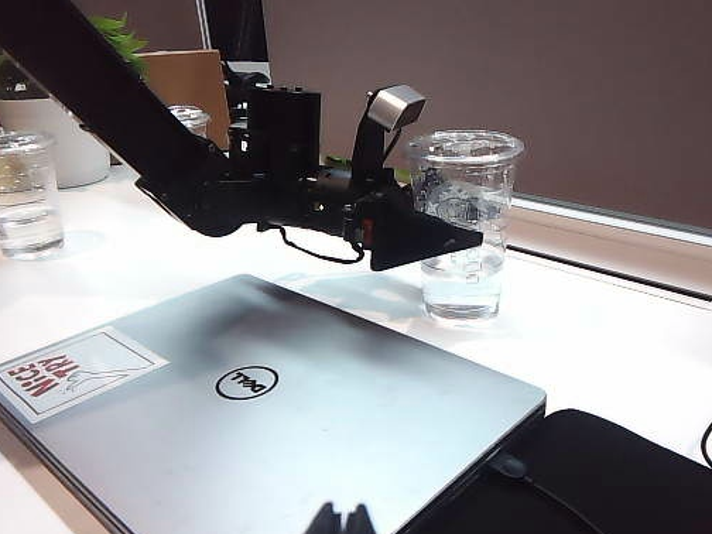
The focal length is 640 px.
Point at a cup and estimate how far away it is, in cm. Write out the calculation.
Pixel: (468, 191)
Edge pixels: (466, 130), (466, 319)
Apparent size = 319 − 130 = 189 px
Real size ≈ 15.4 cm
Distance from the camera = focal length × real size / apparent size = 640 × 15.4 / 189 = 52.1 cm
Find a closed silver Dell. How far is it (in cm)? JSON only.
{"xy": [250, 411], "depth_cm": 39.3}
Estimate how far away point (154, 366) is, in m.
0.447
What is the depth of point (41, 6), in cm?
40.1
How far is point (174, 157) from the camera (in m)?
0.479
